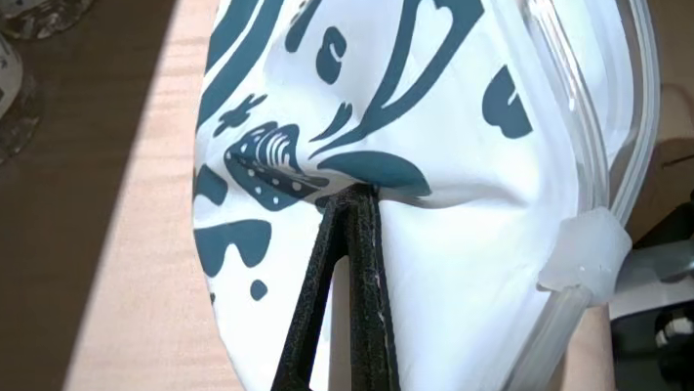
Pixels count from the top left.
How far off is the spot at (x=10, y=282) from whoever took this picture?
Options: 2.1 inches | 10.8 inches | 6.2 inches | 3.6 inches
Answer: 10.8 inches
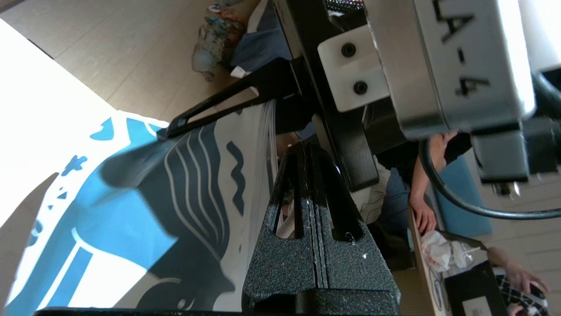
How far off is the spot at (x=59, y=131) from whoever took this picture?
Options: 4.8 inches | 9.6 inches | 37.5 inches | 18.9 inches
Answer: 9.6 inches
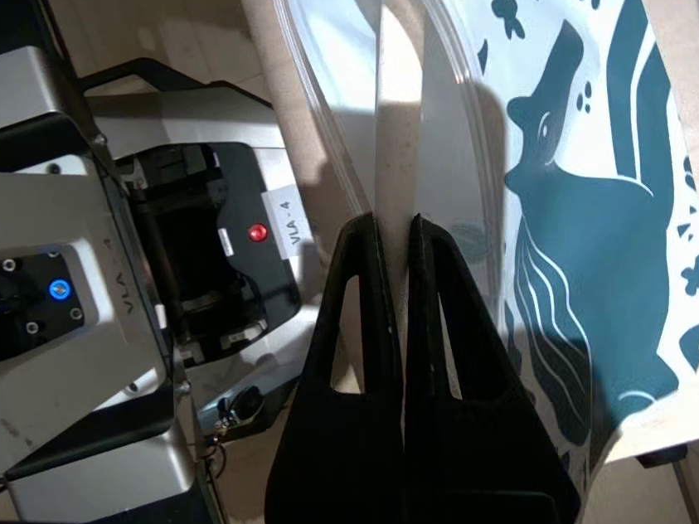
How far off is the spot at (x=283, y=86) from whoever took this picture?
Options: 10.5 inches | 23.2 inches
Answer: 10.5 inches
